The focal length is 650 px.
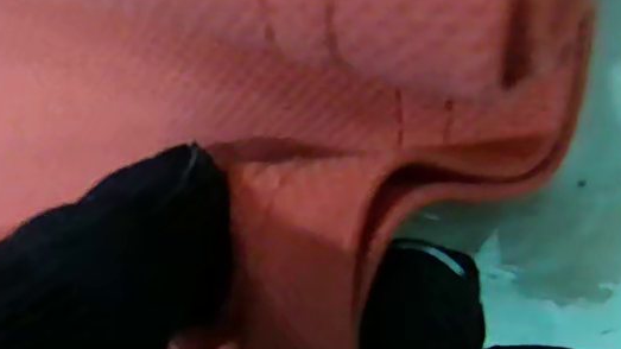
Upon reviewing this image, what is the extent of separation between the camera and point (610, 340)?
0.393 feet

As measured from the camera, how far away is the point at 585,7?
0.086 meters

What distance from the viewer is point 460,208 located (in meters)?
0.107

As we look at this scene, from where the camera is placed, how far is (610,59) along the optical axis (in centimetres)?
9.0

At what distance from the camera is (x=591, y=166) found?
99mm

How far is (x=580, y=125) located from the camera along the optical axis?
0.096m

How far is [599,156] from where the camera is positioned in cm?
9.8

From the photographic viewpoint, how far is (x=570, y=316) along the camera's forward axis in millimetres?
118

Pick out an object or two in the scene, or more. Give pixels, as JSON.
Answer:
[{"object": "cloth", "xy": [302, 319]}]
